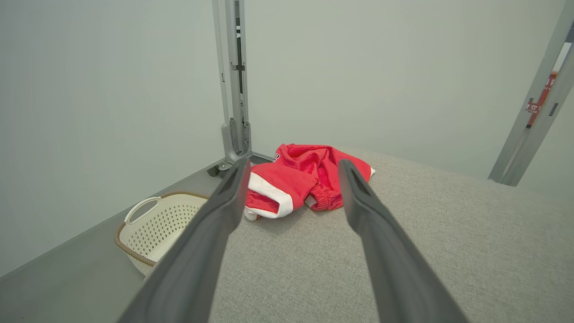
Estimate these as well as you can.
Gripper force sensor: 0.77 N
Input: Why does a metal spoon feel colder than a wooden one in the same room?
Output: Metal conducts heat away from your hand faster than wood does.
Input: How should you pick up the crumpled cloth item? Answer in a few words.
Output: Pinch a fold and lift gently.
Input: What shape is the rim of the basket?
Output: The rim of the basket is rounded, like an oval.
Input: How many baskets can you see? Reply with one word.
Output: One
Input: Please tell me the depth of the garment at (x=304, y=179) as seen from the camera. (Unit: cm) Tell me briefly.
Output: 34.0 cm or so.
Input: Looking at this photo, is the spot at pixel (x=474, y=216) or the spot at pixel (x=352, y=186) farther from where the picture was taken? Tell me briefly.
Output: the spot at pixel (x=474, y=216)
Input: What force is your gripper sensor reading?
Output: My gripper force sensor reads 0.77 N.
